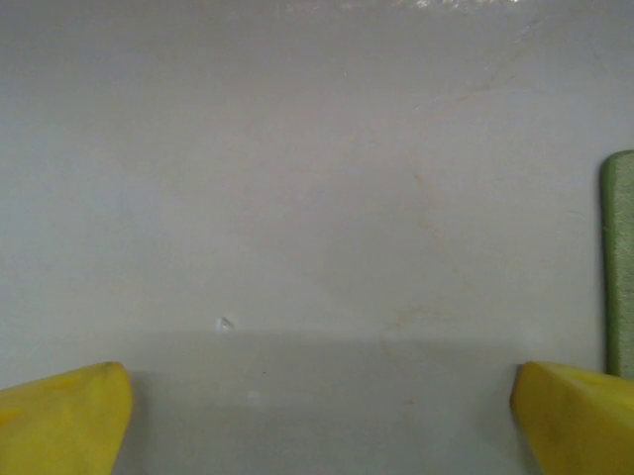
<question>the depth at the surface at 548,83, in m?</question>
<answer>Around 0.088 metres.</answer>
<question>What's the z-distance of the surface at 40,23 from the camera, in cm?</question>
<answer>Somewhere near 10.1 centimetres.</answer>
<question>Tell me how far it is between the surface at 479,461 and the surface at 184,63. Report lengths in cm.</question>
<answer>Straight line: 12.4 centimetres.</answer>
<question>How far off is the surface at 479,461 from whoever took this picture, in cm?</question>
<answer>9.5 centimetres or so.</answer>
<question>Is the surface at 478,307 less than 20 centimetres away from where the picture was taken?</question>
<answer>Yes</answer>
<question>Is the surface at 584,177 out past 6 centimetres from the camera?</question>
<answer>Yes</answer>
